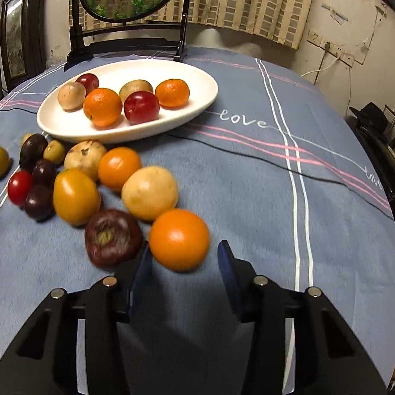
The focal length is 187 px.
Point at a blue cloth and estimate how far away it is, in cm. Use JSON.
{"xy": [249, 188], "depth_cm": 16.0}
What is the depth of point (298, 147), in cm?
19.1
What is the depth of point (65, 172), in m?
0.115
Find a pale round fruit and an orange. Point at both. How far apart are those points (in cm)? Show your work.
Pale round fruit: at (150, 193), depth ≈ 11.5 cm
Orange: at (179, 239), depth ≈ 10.0 cm
Offset across the image ≈ 3.2 cm
Depth offset = 11.5 - 10.0 = 1.5 cm
Total distance = sqrt(offset across the image^2 + depth offset^2) = sqrt(3.2^2 + 1.5^2) = 3.5 cm
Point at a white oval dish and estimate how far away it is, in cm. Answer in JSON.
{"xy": [66, 127], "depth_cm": 19.1}
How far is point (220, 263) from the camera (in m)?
0.109
